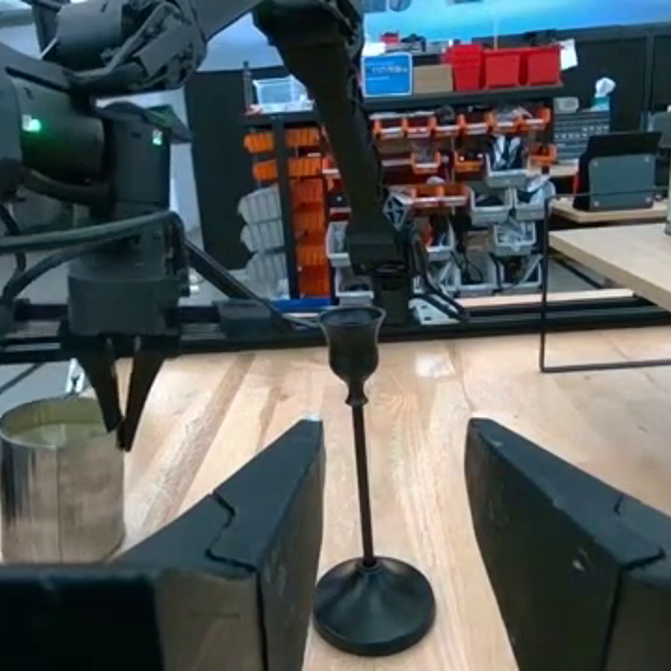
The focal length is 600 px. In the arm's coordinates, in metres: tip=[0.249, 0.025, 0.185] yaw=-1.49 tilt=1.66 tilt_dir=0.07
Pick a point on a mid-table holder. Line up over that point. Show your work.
Mid-table holder: pixel (364, 465)
Spot straight below the gripper: below the image
Error right in the image ≈ -0.004 m
Error up in the image ≈ 0.170 m
Image right, in the arm's axes = (cos(yaw), sin(yaw)) = (cos(-1.49), sin(-1.49)) = (0.081, -0.997)
Image up, in the arm's axes = (-sin(yaw), cos(yaw)) = (0.997, 0.081)
Move = error right × image right + error up × image up = -0.004 × (0.081, -0.997) + 0.170 × (0.997, 0.081) = (0.169, 0.018) m
Goal = tip + move = (0.249, 0.025) + (0.169, 0.018) = (0.418, 0.043) m
Distance to move = √(0.169² + 0.018²) = 0.170 m
Lined up before moving (within 0.02 m)? 0.170 ≥ 0.02, so no
